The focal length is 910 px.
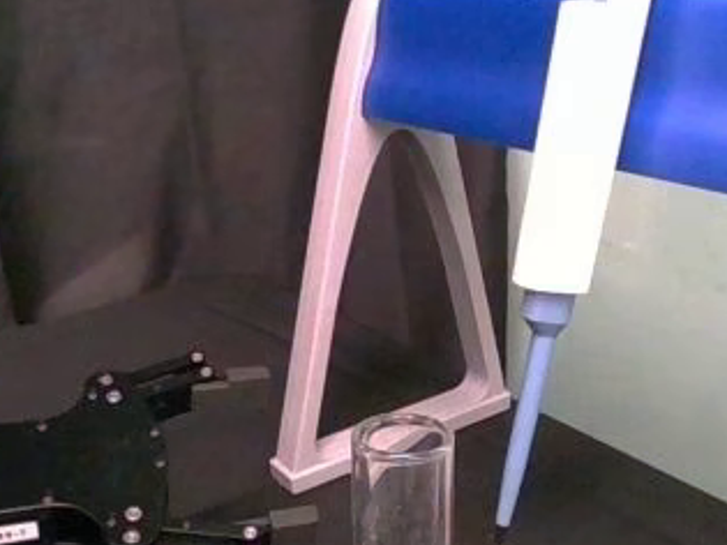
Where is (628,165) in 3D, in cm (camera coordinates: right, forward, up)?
(9.7, 33.9, 3.9)

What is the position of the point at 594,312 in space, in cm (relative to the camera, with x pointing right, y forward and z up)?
(23.1, 92.0, -4.1)

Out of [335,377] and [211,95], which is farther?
[211,95]

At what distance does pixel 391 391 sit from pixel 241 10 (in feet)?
1.172

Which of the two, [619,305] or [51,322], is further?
[619,305]

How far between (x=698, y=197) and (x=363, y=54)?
17.39 inches

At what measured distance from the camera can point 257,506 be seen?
505 mm

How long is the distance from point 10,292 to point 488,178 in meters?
0.459

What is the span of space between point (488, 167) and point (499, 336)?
0.190 metres

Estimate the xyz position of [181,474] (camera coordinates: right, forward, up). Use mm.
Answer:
(-109, 538, -121)

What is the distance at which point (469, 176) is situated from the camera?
909 mm

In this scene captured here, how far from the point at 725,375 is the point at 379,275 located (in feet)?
1.130

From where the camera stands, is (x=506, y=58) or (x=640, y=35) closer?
(x=640, y=35)

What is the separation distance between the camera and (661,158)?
1.076 feet

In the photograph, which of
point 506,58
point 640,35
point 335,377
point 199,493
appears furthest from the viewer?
point 335,377

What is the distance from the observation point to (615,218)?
0.863 metres

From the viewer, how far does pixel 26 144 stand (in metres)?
0.714

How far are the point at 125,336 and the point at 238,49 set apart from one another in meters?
0.262

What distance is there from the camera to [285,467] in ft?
1.713

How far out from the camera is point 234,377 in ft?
1.284

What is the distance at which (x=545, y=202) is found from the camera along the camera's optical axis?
32.7 centimetres

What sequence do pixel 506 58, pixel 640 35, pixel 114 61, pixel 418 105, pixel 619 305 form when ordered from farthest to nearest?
pixel 619 305, pixel 114 61, pixel 418 105, pixel 506 58, pixel 640 35

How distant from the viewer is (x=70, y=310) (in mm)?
777
